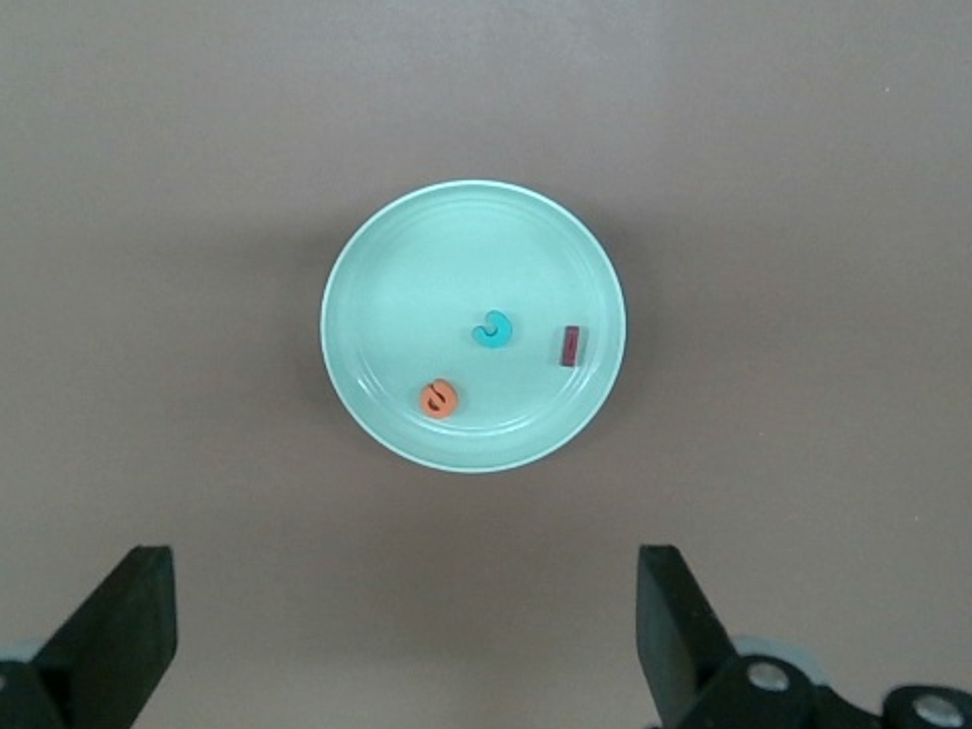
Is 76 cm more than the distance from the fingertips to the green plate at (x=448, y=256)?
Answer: yep
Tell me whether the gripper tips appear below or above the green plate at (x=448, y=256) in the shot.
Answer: below
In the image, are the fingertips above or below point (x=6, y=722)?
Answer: above
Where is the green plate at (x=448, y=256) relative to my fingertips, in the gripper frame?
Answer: right by 0.4 cm / up by 3.7 cm / forward by 36.0 cm
